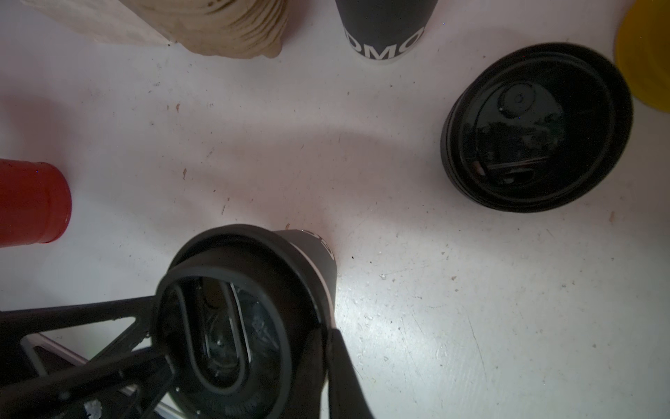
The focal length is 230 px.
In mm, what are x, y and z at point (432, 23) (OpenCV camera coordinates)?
(90, -142, 192)

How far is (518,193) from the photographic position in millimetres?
153

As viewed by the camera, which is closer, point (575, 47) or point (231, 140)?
point (575, 47)

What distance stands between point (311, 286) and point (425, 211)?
0.139m

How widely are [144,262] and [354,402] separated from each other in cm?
28.7

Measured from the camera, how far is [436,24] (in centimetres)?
19.2

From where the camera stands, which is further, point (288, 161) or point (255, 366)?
point (288, 161)

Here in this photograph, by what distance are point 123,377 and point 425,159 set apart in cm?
22.2

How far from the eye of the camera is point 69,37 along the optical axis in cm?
27.2

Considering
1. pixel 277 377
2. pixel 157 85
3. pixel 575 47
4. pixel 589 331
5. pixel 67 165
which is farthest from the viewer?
pixel 67 165

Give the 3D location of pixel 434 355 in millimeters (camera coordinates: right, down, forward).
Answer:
(94, 116, 199)

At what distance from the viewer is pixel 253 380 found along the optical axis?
94 mm

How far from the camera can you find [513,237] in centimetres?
18.4

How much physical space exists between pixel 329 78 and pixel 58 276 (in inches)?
15.38

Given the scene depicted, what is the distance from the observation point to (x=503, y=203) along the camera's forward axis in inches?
6.13

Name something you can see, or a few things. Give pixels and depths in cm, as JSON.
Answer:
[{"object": "lid", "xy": [247, 290], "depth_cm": 8.8}]

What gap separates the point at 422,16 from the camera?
0.509 ft

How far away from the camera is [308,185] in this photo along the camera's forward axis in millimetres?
218
